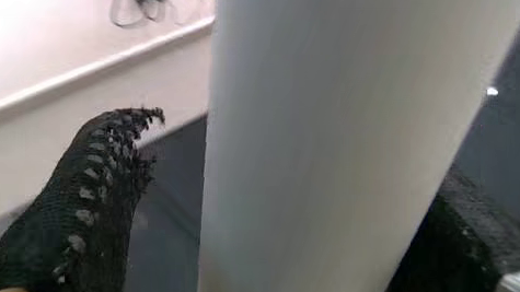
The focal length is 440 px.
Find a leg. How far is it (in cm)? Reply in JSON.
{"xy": [342, 97], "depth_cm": 5.2}
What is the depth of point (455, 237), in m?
0.062
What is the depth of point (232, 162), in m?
0.062
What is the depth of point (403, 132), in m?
0.055
